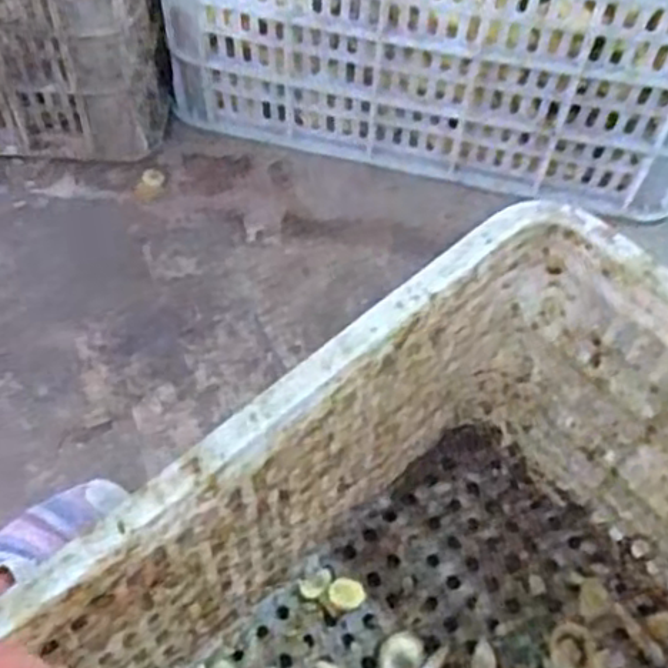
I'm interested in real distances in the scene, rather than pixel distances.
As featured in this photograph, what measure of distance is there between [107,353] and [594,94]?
46.5 centimetres

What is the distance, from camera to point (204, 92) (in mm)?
883

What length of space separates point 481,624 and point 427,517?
0.273 ft

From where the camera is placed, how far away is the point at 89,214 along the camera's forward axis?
86.7cm

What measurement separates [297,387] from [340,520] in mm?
261

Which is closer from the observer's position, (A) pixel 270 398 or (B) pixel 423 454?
(A) pixel 270 398

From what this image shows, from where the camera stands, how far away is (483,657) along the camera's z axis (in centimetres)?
67.6

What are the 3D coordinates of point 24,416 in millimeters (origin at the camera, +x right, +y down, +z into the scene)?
(-256, 67, 756)

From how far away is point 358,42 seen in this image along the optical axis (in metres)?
0.779

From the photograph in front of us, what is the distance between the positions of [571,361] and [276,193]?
37.6 cm

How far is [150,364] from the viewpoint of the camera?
2.585ft

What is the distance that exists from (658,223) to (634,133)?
0.409 feet

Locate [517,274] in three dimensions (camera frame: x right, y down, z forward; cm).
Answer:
(11.1, -3.8, 57.6)

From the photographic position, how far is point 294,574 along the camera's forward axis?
2.264 ft

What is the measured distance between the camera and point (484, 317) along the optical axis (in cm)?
59.5

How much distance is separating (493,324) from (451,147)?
1.026 feet

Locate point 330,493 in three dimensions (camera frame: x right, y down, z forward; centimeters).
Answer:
(-0.4, 10.3, 62.2)

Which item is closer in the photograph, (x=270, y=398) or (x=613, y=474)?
(x=270, y=398)

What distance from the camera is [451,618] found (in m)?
0.689

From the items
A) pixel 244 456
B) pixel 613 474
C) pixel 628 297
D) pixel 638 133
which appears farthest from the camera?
pixel 638 133

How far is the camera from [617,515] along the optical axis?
2.246ft

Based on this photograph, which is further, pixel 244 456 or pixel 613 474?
pixel 613 474

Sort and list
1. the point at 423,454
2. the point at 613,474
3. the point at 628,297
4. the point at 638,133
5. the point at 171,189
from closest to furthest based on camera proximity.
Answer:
1. the point at 628,297
2. the point at 613,474
3. the point at 423,454
4. the point at 638,133
5. the point at 171,189
